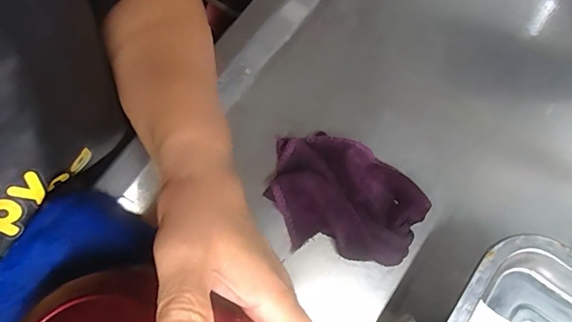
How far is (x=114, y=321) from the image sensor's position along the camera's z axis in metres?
0.198

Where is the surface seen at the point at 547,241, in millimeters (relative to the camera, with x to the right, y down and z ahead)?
(160, 49, 265)

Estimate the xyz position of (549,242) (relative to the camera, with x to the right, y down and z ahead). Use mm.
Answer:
(160, 50, 264)

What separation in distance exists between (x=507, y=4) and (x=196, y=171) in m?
0.456

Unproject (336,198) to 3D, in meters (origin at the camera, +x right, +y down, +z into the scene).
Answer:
(0.036, 0.027, 0.309)

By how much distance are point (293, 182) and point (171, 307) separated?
0.153m

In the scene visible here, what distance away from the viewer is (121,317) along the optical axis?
0.198 meters

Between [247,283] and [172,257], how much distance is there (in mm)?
38

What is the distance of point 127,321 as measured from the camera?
19.6 centimetres

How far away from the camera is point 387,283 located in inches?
12.79

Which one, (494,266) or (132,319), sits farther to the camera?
(494,266)

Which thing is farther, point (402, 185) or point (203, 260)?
point (402, 185)

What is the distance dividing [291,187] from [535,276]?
0.550 ft

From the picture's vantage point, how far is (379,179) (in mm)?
326

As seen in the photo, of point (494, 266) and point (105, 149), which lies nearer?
point (494, 266)

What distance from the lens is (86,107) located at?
265mm

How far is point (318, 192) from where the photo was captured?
310 millimetres

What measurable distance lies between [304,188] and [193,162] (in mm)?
108

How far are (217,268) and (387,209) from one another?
0.509 ft

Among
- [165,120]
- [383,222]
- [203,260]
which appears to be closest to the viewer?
[203,260]

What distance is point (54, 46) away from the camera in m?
0.220

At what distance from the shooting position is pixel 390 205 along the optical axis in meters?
0.316

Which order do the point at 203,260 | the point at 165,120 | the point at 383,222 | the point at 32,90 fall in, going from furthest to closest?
the point at 383,222
the point at 165,120
the point at 32,90
the point at 203,260
